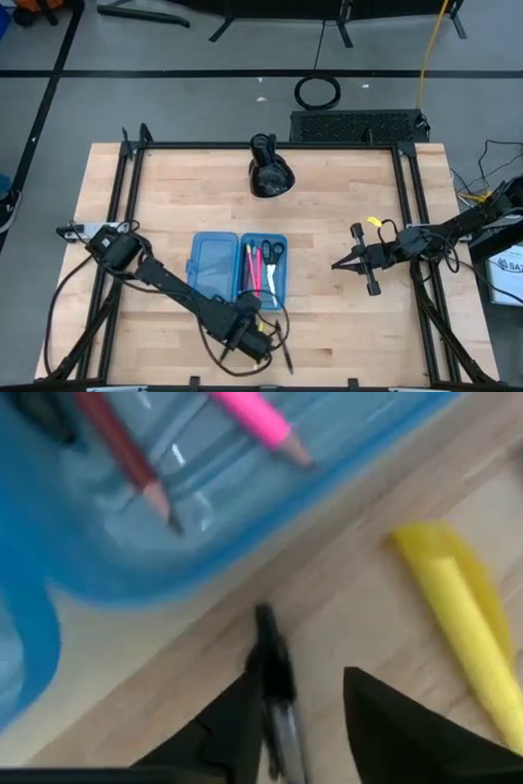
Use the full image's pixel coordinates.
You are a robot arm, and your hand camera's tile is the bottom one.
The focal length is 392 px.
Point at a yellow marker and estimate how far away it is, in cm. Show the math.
Position in the image: (471, 626)
Opposite edges: (455, 653), (509, 624)
Apparent size = √((509 - 455)² + (653 - 624)²) = 61 px
Actual size ≈ 1.7 cm
Depth = focal length × actual size / apparent size = 392 × 1.7 / 61 = 10.9 cm
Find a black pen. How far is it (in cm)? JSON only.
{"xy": [277, 697], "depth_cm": 11.2}
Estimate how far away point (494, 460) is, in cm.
10.7
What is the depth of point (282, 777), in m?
0.12
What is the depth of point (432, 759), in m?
0.06
